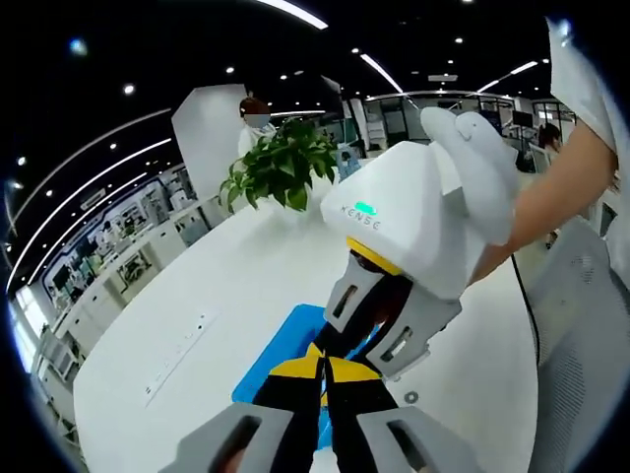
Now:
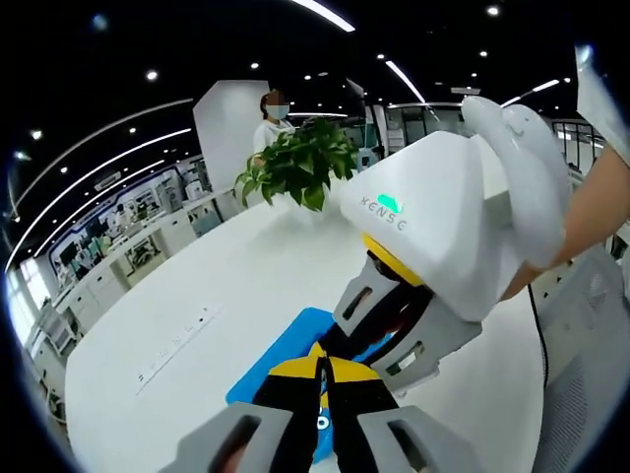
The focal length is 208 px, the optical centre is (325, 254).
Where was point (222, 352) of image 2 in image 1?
[223, 356]
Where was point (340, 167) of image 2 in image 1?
[320, 165]
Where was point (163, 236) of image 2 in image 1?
[153, 249]
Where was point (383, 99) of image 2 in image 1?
[360, 92]
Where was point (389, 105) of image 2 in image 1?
[367, 98]
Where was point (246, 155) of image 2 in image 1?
[229, 162]
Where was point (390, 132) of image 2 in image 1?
[369, 124]
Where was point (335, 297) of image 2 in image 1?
[325, 292]
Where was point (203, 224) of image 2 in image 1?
[191, 233]
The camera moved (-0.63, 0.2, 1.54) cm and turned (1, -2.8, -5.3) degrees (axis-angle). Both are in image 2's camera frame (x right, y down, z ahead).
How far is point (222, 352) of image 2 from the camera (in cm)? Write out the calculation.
Match in image 1: (223, 356)
Lens distortion: too large to triangulate
Depth ≈ 28.8 cm
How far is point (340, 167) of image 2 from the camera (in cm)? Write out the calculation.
Match in image 1: (320, 165)
Lens distortion: small
Corrected for the turn = (320, 165) rotated by (-1, 2.8, 5.3) degrees = (338, 170)
Parallax in y = 170 - 167 = 3 px, too small to triangulate
Depth ≈ 53.2 cm
